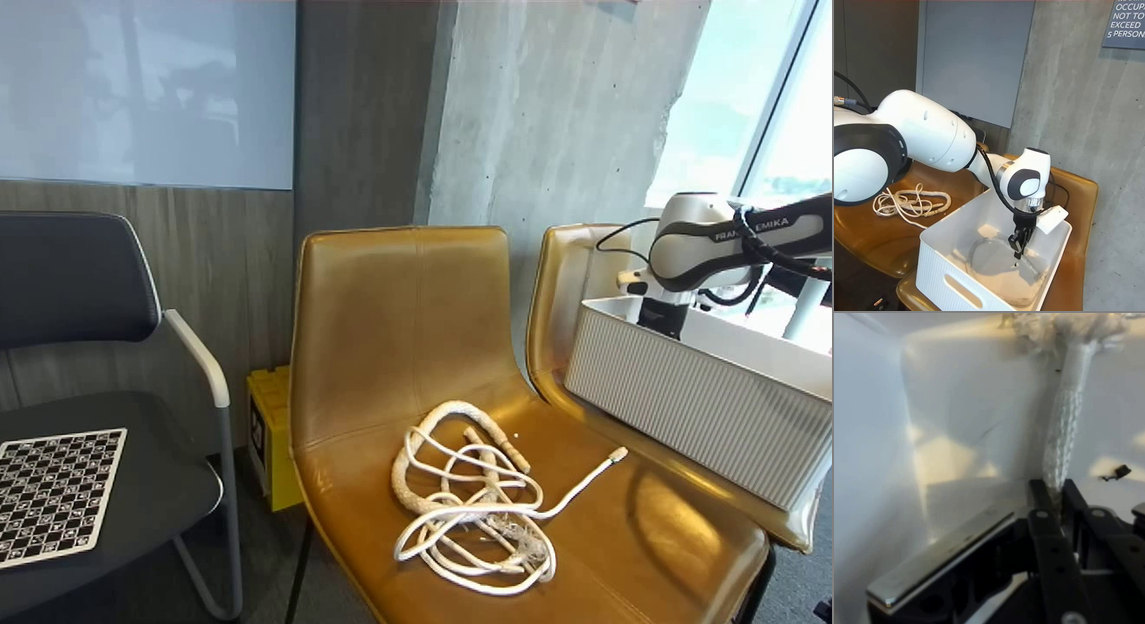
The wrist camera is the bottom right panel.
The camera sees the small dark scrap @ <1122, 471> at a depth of 0.170 m.
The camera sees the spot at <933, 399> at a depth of 0.169 m.
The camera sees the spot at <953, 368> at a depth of 0.165 m.
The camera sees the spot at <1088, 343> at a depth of 0.151 m.
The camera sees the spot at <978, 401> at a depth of 0.169 m.
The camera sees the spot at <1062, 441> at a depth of 0.157 m.
